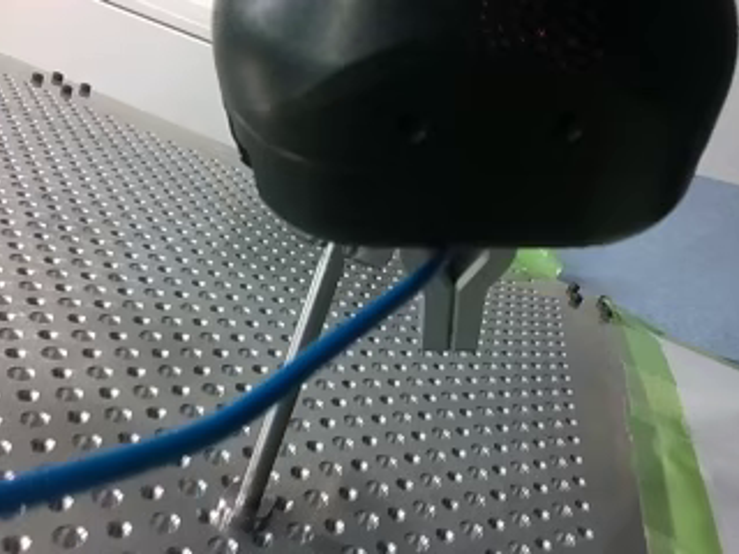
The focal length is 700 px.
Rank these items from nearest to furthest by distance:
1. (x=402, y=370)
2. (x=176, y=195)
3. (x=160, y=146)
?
(x=402, y=370) → (x=176, y=195) → (x=160, y=146)

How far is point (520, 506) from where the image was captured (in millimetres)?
295

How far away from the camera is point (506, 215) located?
8.7 cm

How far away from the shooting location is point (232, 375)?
31.8 centimetres

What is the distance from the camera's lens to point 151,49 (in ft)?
3.734

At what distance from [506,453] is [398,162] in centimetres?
27.5

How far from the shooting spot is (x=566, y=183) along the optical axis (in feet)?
0.274

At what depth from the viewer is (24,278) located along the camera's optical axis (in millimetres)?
333

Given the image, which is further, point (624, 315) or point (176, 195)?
point (624, 315)

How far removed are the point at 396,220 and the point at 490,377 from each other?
331 mm

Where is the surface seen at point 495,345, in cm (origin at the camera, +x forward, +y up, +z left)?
(45.2, -4.4, -8.2)

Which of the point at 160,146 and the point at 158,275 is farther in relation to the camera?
the point at 160,146

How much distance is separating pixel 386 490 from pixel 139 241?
224 mm

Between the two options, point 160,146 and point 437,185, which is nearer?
point 437,185

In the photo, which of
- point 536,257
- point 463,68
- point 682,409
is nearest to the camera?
point 463,68

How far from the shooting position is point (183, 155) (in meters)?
0.605

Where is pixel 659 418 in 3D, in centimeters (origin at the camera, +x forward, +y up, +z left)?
(43.3, -8.9, -18.2)

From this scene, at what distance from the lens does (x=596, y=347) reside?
519 mm

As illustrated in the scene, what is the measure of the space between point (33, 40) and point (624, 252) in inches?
37.85

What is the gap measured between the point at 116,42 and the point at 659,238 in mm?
868

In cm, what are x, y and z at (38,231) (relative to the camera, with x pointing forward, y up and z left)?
(38.2, 2.4, 17.5)

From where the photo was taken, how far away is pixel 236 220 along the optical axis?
504 mm

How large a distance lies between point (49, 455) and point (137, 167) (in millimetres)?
341
